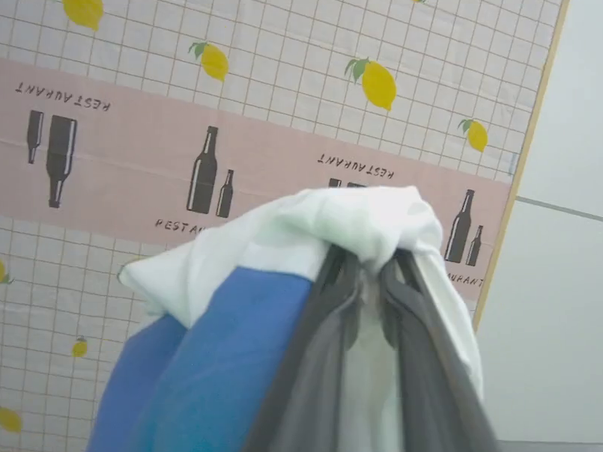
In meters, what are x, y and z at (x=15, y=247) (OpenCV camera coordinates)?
(-0.563, 0.041, 0.798)

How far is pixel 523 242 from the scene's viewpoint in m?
1.019

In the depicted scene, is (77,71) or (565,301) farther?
(565,301)

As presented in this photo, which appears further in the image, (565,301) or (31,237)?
(565,301)

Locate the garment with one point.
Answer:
(356, 226)

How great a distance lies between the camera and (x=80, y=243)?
0.801m

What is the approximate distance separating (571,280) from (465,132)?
668mm

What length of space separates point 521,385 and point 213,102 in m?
1.218

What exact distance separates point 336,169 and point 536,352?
90.6 cm

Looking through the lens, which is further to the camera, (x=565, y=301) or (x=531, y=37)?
(x=565, y=301)

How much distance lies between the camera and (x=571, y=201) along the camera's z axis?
3.288 ft

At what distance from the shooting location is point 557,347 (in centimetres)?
109.2

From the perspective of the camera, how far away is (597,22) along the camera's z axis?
35.40 inches

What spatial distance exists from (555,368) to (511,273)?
387 millimetres

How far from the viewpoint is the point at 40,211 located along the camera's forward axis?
78.5 centimetres

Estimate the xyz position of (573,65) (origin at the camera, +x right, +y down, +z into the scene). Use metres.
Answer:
(0.766, -0.458, 0.922)

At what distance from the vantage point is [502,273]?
1.029 m

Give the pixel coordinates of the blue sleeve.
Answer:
(206, 390)

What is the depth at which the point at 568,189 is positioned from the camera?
994 millimetres
